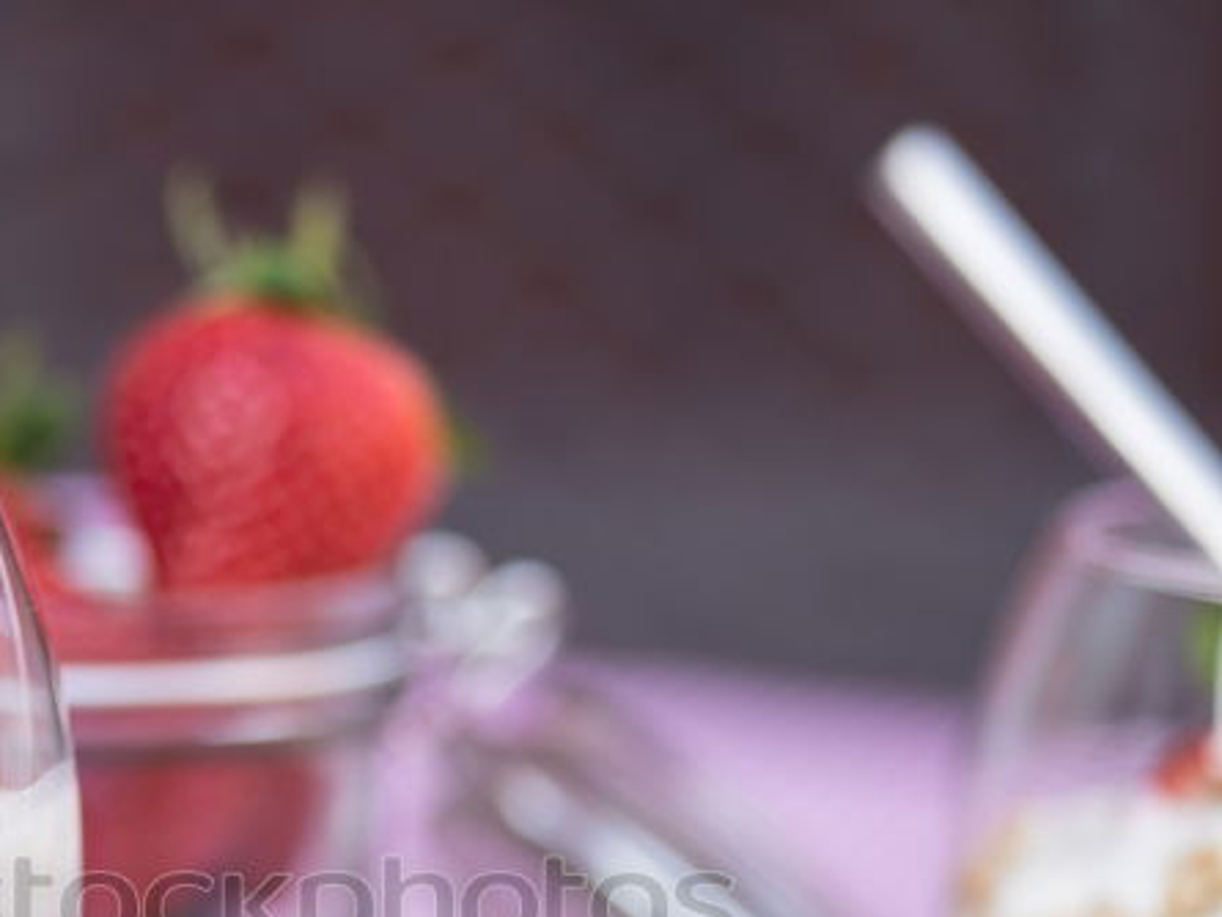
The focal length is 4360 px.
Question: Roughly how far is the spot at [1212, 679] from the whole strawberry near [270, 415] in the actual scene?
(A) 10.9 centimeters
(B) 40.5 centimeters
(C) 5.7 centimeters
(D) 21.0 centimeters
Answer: A

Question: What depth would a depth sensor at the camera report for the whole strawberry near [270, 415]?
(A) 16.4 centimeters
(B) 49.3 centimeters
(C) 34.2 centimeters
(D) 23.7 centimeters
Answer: B

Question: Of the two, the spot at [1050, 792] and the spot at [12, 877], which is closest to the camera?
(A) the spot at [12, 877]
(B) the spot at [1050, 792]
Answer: A

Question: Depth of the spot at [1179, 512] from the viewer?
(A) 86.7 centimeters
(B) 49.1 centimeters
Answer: B

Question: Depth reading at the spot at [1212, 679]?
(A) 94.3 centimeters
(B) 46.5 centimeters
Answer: B

